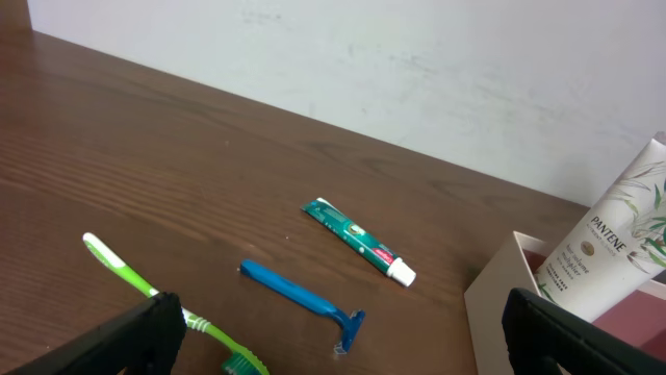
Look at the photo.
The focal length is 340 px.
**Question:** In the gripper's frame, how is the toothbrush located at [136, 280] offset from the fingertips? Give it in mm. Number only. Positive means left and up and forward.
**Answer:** (154, -107, 131)

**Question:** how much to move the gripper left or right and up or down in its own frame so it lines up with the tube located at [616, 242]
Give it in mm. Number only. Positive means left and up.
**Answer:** (-196, -64)

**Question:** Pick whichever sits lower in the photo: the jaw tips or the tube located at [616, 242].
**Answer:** The jaw tips

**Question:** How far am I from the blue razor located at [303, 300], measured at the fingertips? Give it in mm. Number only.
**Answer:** 197

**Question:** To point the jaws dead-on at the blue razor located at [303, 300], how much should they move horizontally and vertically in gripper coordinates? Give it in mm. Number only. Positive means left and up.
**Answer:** (27, -135)

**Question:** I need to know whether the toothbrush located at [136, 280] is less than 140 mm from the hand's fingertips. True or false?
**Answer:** False

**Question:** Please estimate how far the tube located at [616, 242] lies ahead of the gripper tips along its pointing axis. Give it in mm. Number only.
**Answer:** 123

